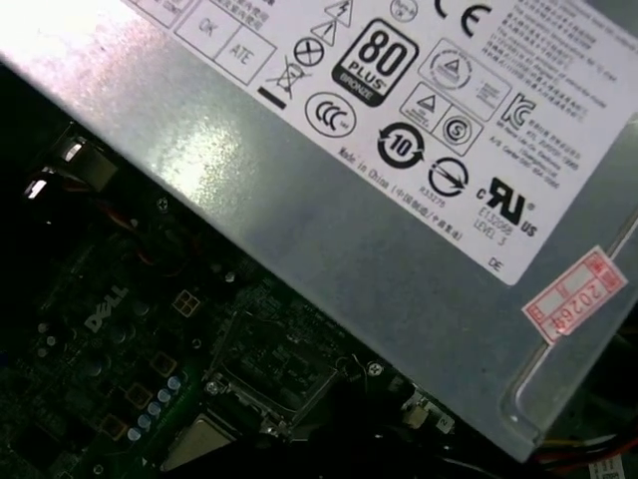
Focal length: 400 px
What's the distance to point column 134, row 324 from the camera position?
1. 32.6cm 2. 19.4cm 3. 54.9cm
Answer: 2. 19.4cm
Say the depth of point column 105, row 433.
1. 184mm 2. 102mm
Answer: 1. 184mm
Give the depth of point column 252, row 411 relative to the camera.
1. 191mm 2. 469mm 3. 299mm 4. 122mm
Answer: 1. 191mm
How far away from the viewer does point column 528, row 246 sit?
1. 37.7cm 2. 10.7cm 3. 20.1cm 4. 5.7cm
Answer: 4. 5.7cm
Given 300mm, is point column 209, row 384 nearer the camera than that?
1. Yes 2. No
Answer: 1. Yes
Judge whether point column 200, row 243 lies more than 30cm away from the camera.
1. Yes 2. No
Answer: 2. No
